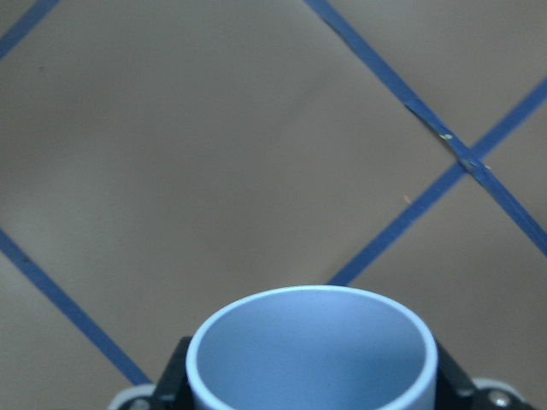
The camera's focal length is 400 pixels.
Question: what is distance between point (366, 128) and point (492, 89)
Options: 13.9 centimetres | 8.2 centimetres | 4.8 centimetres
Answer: 8.2 centimetres

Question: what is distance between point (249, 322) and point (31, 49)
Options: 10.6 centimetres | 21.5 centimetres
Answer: 21.5 centimetres

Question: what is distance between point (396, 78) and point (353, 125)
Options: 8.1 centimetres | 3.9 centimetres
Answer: 3.9 centimetres

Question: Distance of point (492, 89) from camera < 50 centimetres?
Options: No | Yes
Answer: Yes

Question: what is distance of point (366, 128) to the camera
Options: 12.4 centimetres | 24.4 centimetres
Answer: 24.4 centimetres

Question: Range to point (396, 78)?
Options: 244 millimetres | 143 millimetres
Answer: 244 millimetres

